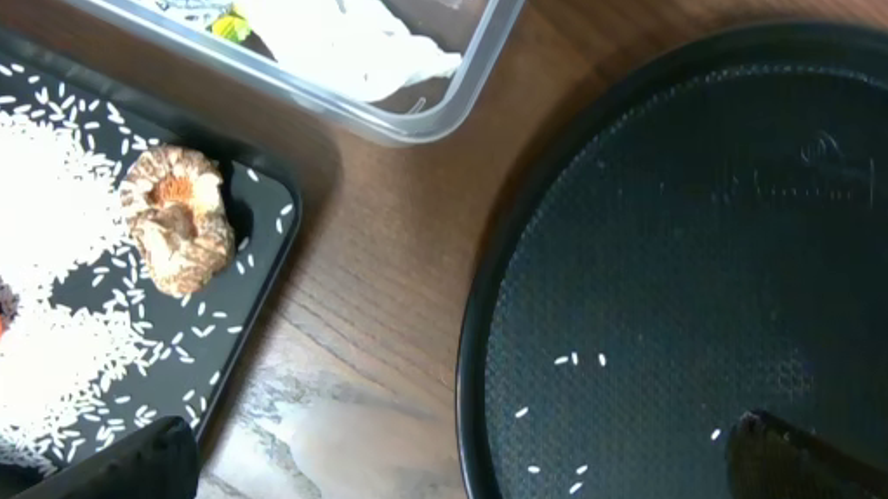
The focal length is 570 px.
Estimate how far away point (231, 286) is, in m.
0.259
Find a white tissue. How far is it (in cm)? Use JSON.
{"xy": [339, 26], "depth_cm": 24.4}
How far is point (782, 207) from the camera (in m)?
0.294
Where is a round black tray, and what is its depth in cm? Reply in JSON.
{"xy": [574, 362], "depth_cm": 27.9}
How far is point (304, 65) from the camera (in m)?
0.246
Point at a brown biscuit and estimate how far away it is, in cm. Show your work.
Position in the image: (179, 216)
Edge pixels: (159, 144), (194, 291)
Apparent size = √((194 − 159)² + (291 − 144)²) = 151 px
Real size ≈ 6.6 cm
Depth = focal length × real size ÷ apparent size = 570 × 6.6 ÷ 151 = 24.9 cm
